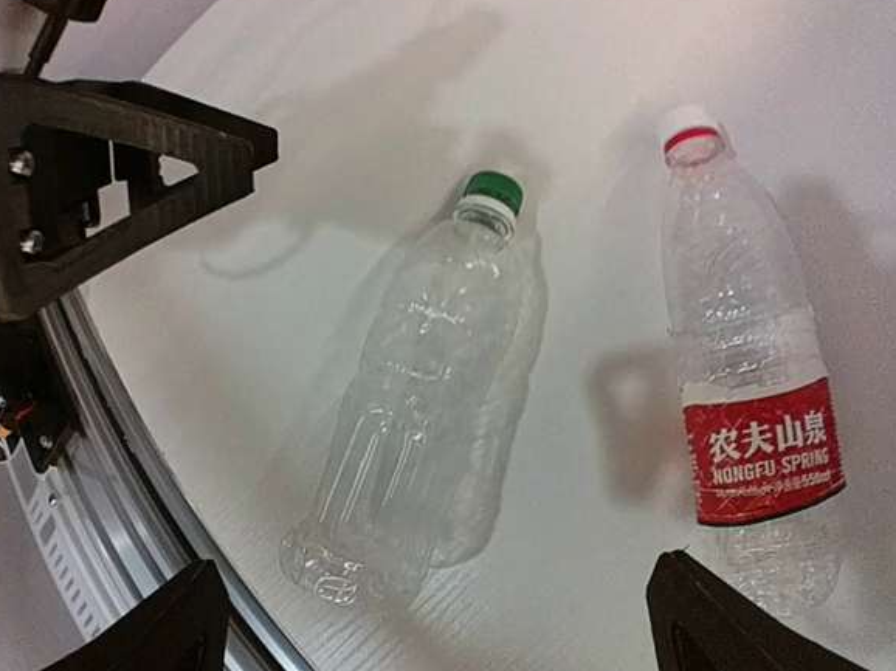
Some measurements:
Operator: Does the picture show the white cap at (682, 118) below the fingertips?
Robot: No
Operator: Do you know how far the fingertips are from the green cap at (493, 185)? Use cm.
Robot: 20.5cm
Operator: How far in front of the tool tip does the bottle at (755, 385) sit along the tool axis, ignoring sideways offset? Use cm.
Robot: 8.5cm
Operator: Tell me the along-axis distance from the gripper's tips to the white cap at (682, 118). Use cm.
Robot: 17.8cm
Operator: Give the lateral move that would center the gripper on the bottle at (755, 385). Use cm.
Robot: Right: 12.2cm
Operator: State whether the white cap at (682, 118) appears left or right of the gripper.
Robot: Right
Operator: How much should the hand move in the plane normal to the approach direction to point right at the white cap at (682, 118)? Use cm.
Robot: Right: 12.0cm / up: 8.3cm
